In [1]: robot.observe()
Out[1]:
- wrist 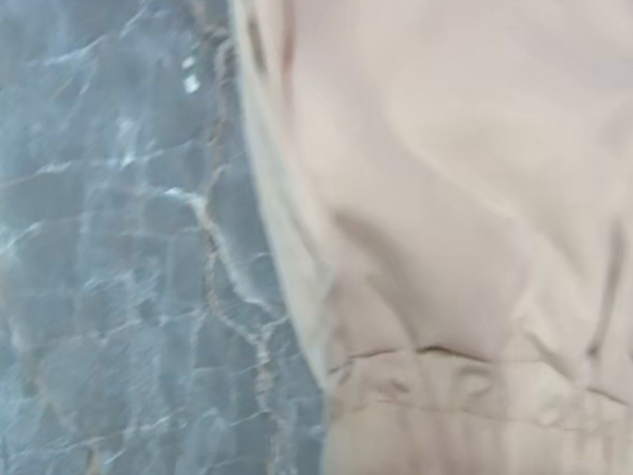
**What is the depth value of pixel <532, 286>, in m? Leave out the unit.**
0.18

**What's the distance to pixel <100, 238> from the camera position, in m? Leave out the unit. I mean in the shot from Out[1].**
0.16

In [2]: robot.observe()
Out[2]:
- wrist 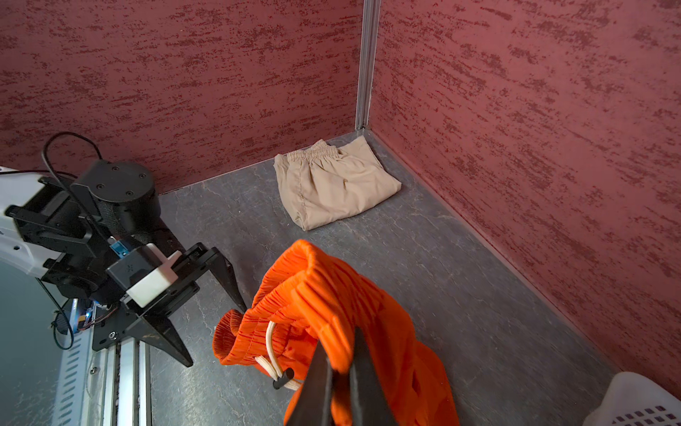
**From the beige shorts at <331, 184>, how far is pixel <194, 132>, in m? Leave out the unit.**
0.40

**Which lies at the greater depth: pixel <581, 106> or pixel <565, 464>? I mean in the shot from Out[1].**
pixel <581, 106>

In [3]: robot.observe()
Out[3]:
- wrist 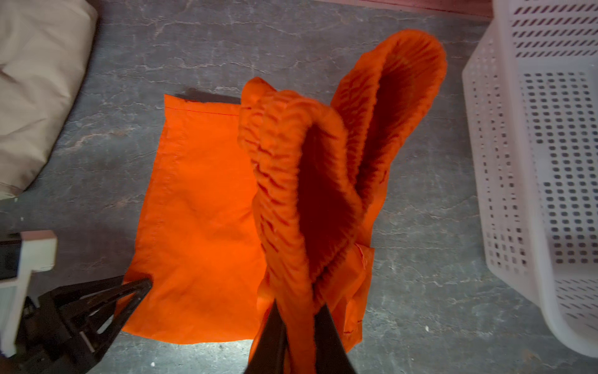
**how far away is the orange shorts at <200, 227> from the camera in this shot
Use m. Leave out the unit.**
0.29

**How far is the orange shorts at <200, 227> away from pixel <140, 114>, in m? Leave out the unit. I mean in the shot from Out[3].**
0.19

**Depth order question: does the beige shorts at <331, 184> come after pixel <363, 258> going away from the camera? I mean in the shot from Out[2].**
Yes

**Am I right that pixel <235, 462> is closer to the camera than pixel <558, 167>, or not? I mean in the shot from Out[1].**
Yes

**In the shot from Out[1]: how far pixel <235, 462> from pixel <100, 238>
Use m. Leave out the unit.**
0.07

